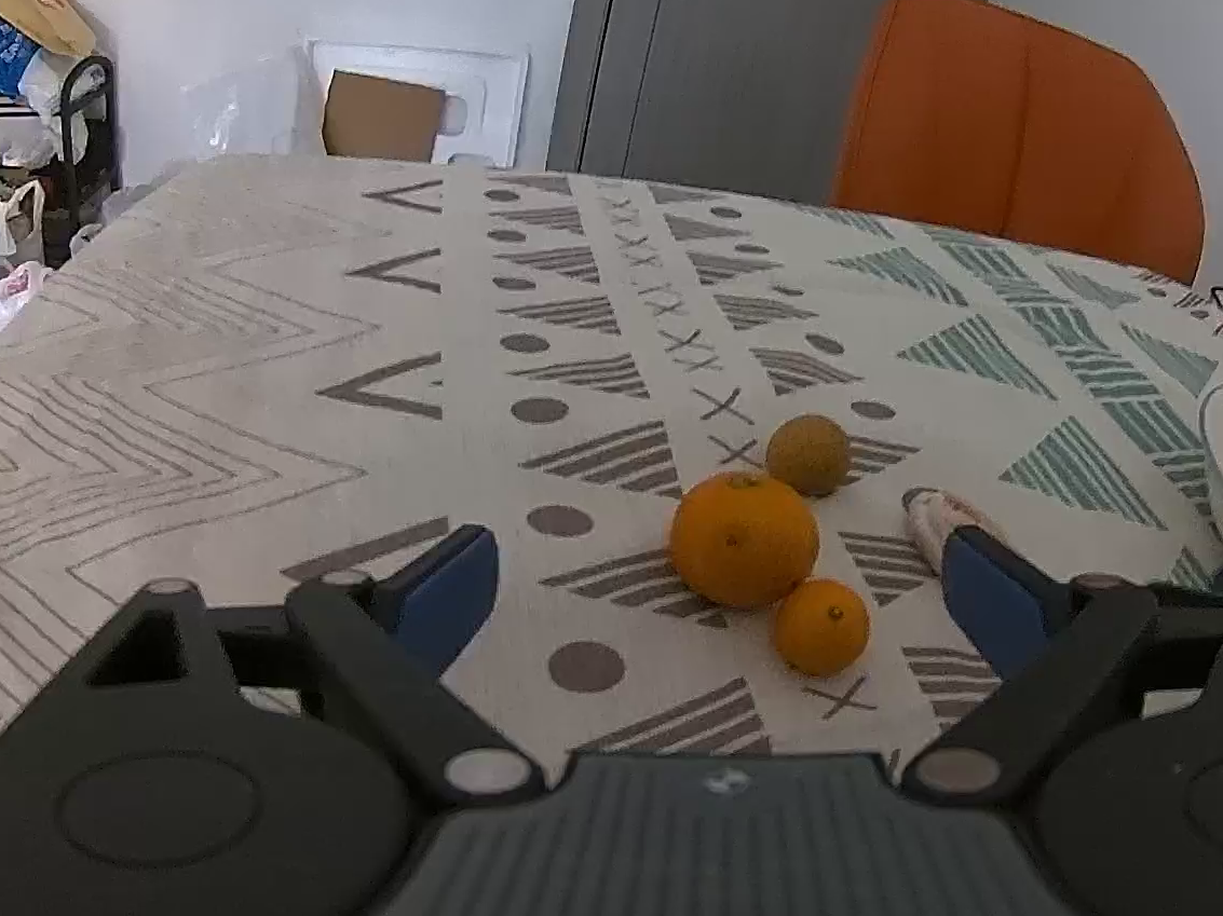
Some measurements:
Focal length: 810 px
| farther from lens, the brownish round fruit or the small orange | The brownish round fruit |
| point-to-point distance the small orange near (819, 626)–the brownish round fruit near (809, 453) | 2.8 in |
